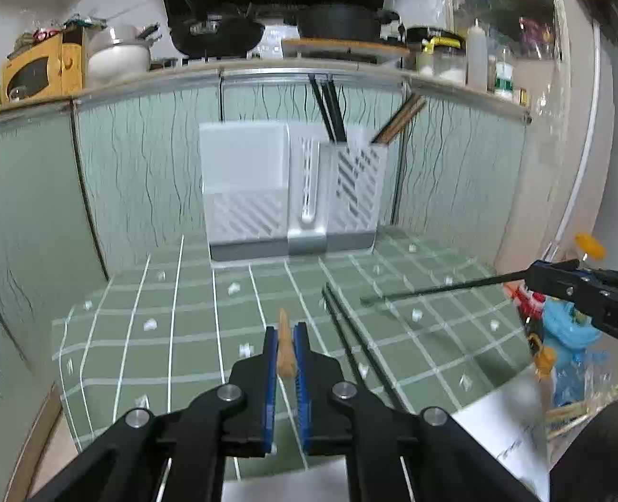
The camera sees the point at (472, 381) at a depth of 24 cm.
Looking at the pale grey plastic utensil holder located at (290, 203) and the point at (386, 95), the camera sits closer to the pale grey plastic utensil holder located at (290, 203).
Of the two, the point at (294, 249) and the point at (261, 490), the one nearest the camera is the point at (261, 490).
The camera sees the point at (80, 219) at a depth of 67 cm.
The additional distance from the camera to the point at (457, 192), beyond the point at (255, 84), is 14 cm.
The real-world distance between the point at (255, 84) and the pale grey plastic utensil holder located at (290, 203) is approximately 42 cm.
